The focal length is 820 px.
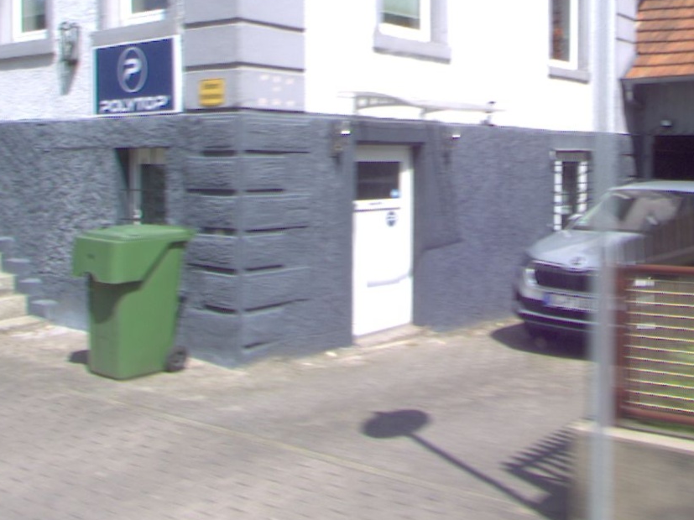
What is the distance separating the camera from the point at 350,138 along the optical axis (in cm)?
734

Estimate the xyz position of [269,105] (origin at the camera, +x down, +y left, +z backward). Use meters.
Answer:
(-1.21, 0.61, -6.76)

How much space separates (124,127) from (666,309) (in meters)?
5.27

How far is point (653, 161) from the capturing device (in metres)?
12.0

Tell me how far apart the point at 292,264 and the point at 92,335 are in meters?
1.56

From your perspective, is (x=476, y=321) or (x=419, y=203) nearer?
(x=419, y=203)

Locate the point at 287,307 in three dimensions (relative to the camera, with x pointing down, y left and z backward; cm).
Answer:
(37, 46, -696)

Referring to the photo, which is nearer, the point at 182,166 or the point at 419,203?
the point at 182,166

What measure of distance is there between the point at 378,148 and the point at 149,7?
2489 millimetres

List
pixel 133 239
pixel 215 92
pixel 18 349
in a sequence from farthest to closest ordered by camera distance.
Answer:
pixel 18 349
pixel 215 92
pixel 133 239

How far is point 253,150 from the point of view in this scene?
21.6 feet

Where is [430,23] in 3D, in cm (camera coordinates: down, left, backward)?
(-236, -86, -839)

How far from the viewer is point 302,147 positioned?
22.7 ft

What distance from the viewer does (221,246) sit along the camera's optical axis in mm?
6717

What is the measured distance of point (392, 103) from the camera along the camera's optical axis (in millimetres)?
7177

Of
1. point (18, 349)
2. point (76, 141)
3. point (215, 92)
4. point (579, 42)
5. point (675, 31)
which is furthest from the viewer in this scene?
point (675, 31)

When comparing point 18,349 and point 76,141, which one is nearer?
point 18,349

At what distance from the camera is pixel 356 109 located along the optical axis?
747 cm

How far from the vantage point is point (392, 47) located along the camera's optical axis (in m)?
7.74

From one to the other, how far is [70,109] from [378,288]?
335 centimetres

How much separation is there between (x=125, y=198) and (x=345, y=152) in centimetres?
204

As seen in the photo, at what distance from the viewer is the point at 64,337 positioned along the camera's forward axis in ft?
25.8

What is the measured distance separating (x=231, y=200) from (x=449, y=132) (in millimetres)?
2746
